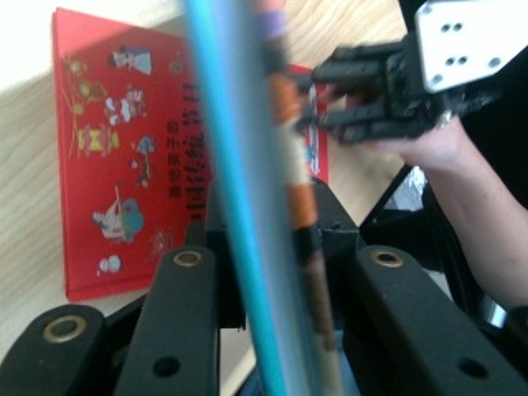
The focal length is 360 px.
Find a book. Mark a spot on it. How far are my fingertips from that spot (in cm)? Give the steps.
Where the fingertips would meet: pixel (262, 218), depth: about 11.2 cm
Book: pixel (136, 164), depth: about 23.4 cm
Ahead = object depth - fingertip depth = 23.4 - 11.2 = 12.2 cm
Right of the fingertips: about -7.1 cm
Down from the fingertips: about -2.8 cm
Total distance = sqrt(ahead^2 + right^2 + down^2) = sqrt(12.2^2 + (-7.1)^2 + (-2.8)^2) = 14.4 cm
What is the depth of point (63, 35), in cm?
20.9
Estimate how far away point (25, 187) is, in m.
0.206
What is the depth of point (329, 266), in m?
0.081
